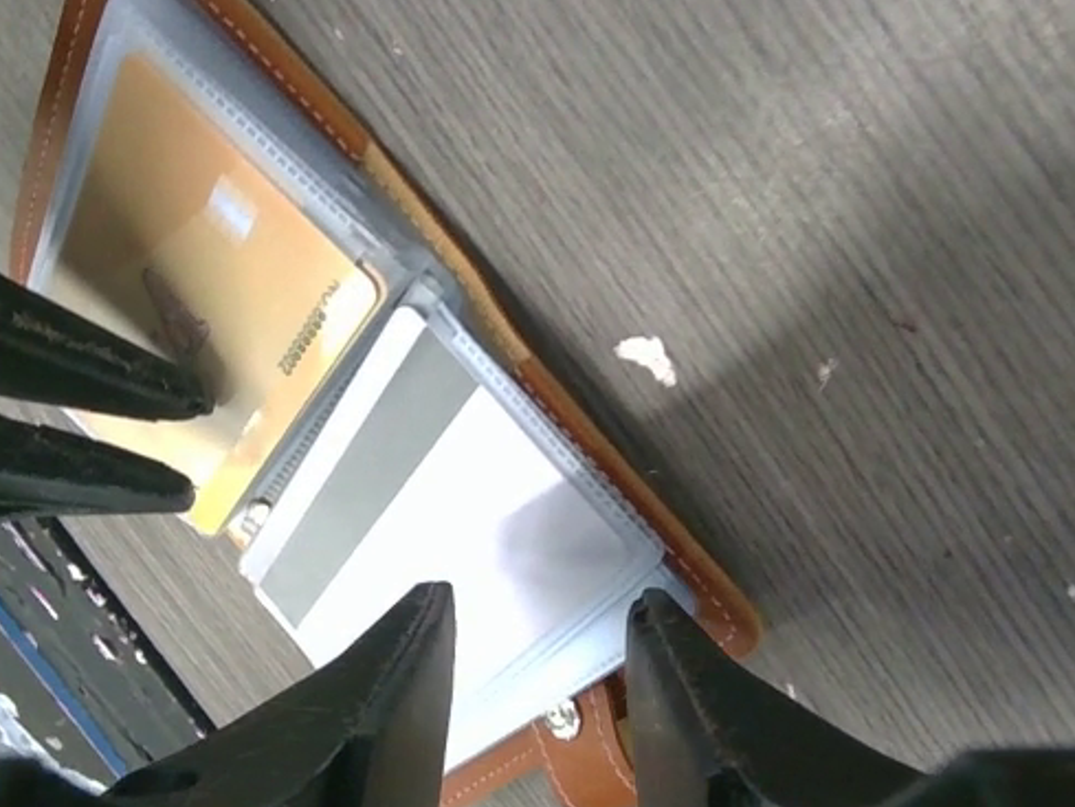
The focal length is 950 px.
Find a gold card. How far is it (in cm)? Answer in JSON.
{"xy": [198, 264], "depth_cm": 16.2}
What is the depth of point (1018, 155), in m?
0.11
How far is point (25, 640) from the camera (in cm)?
31.1
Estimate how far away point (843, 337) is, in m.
0.13
